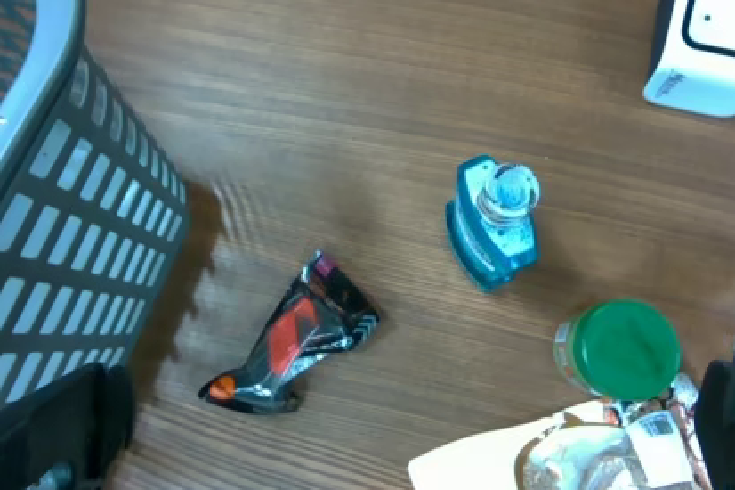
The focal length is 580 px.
Suppose the small blue bottle seen at column 490, row 223 gets bumped rightward in the photo. Does that move it toward the centre? -> no
If the small blue bottle seen at column 490, row 223 slid into the round green lid, which way would the round green lid get knocked from the camera's view, left or right? -> right
Would the round green lid be in the half of this photo touching the neighbouring image if the neighbour went on the right? -> yes
Sweeping your gaze up the frame from its lower edge, which would you notice first, the small blue bottle seen at column 490, row 223 or the round green lid? -> the round green lid
With pixel rows counted downward from the top edge, which has the larger row number, the round green lid or the small blue bottle seen at column 490, row 223? -> the round green lid
